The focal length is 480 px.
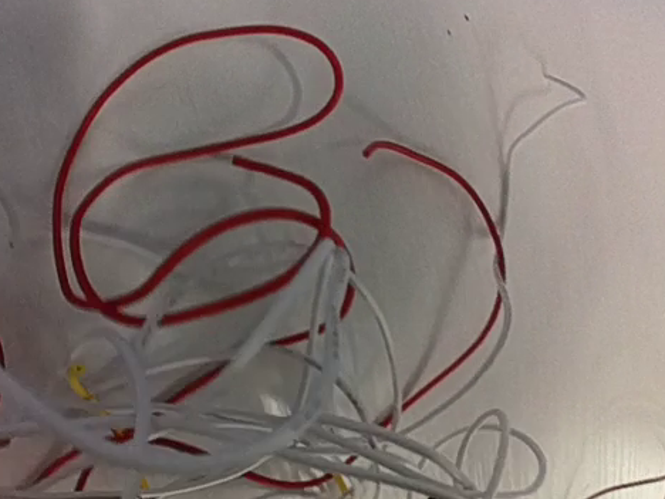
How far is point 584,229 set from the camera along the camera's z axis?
15.9 centimetres

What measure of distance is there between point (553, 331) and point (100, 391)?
14.1 cm

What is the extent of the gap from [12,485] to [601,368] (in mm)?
200

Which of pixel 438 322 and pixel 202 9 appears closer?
pixel 202 9

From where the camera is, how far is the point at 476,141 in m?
0.137

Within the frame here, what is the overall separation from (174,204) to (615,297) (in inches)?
6.44

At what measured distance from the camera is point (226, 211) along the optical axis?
4.30 inches

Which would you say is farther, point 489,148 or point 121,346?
point 489,148

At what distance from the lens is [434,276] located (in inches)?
5.21

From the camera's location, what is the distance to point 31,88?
0.296 feet

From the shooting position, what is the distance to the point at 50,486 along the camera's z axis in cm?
9.2

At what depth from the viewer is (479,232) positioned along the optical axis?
13.9 cm

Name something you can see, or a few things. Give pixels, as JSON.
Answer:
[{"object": "cables", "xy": [205, 437]}]

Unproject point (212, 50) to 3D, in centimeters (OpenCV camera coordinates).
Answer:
(-2.8, -4.8, 10.6)

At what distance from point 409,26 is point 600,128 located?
0.088 metres

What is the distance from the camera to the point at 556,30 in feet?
0.502

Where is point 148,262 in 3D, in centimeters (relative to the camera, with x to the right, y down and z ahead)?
(-4.1, 0.3, 10.3)
